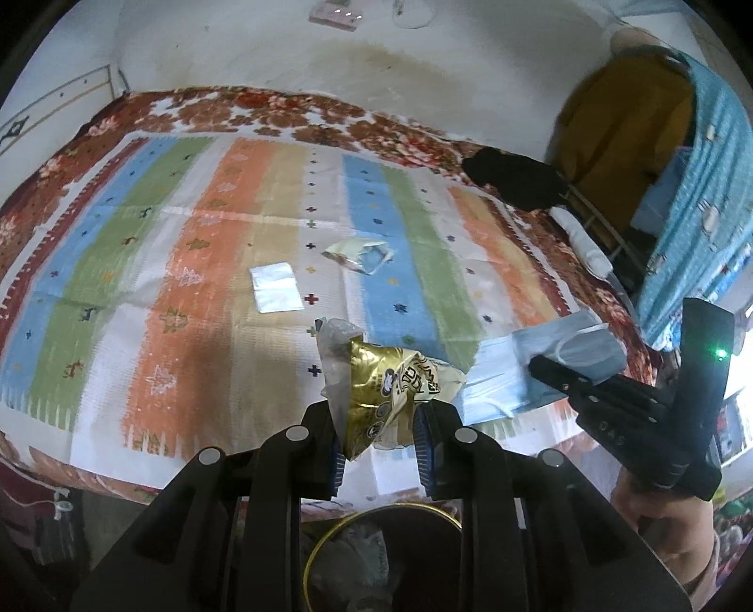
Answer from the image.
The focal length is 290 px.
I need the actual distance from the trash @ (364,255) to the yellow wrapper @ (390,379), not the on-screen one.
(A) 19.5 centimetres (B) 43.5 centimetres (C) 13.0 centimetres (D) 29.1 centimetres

(B) 43.5 centimetres

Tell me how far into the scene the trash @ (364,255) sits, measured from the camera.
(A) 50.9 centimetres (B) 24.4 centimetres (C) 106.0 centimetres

(A) 50.9 centimetres

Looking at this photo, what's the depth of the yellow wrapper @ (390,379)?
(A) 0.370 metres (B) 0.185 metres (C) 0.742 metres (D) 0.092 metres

(D) 0.092 metres

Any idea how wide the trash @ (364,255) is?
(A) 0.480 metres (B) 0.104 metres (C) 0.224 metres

(B) 0.104 metres

